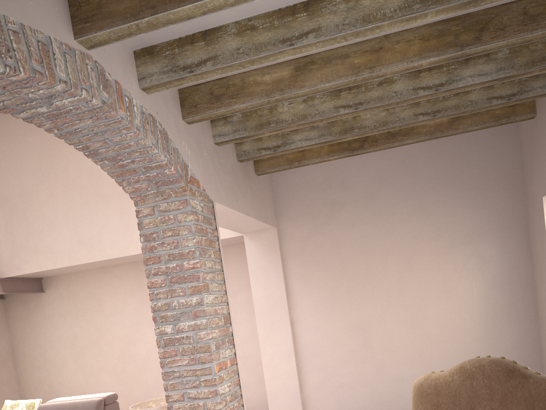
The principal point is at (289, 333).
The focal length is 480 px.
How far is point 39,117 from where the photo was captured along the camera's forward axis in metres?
2.29

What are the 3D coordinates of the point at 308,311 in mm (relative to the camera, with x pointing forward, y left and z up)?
(5377, -212, 253)

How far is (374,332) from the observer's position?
17.2 ft

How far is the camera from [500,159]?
15.7 ft

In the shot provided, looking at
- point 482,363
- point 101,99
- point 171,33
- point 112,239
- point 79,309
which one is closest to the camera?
point 482,363

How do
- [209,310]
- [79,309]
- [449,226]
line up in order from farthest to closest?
[79,309] > [449,226] > [209,310]

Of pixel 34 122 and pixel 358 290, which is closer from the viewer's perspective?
pixel 34 122

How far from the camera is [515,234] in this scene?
4.82 metres

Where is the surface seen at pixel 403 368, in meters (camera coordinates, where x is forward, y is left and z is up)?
(5.21, -1.23, -0.37)

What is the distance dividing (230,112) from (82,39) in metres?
1.16

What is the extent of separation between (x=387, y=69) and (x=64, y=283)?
5.54 meters

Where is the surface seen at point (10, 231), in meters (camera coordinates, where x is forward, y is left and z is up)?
(6.13, 3.53, 1.30)

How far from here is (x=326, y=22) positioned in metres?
2.37

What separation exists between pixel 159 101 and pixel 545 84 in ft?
9.24

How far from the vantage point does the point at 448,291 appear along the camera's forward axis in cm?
502

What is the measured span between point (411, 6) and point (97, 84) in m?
1.52

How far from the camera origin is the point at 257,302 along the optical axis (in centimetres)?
541

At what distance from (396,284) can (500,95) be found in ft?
6.55

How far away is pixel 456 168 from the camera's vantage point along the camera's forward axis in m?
4.88

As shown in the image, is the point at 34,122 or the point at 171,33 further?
the point at 171,33

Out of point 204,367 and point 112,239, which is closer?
point 204,367

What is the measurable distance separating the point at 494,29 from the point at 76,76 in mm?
2217

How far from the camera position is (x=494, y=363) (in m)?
1.27
